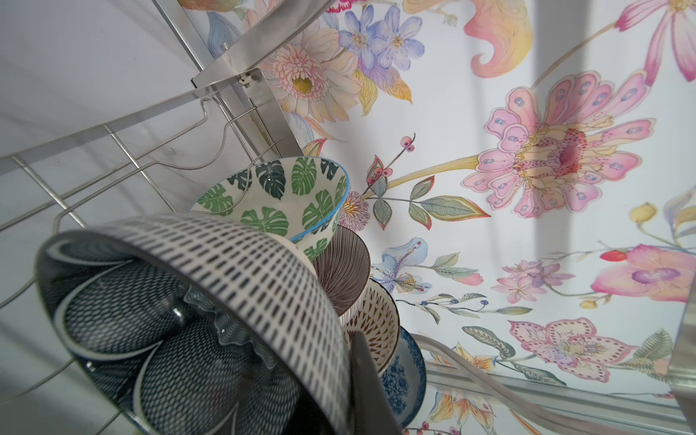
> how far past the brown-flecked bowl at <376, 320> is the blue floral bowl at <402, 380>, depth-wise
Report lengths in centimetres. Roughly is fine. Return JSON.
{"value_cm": 4}
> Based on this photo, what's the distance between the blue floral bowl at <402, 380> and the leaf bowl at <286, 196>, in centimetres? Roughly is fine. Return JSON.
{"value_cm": 26}
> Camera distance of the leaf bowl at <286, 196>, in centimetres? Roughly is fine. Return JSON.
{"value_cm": 23}
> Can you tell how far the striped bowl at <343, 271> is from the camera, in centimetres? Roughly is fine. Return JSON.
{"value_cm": 23}
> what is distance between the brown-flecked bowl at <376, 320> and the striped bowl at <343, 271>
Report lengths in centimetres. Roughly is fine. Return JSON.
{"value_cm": 7}
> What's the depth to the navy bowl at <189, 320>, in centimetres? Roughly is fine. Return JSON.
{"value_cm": 12}
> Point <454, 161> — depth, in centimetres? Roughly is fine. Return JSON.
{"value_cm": 29}
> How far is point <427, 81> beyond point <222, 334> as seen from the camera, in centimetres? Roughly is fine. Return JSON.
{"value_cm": 11}
